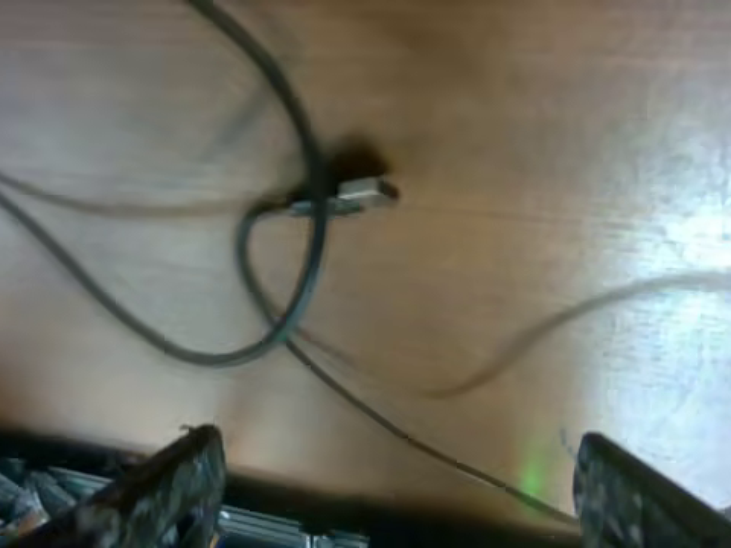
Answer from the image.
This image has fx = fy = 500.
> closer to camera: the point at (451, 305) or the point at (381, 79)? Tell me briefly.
Looks like the point at (381, 79).
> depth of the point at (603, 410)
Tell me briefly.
7.3 inches from the camera.
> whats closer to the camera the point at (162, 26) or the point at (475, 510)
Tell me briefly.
The point at (162, 26) is nearer the lens.
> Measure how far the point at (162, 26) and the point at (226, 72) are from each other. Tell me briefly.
Around 0.7 inches.
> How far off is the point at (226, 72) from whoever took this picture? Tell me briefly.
The camera is 5.2 inches from the point at (226, 72).
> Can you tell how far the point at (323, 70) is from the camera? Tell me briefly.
It's 4.9 inches away.
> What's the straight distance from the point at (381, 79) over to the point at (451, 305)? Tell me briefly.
Approximately 3.2 inches.
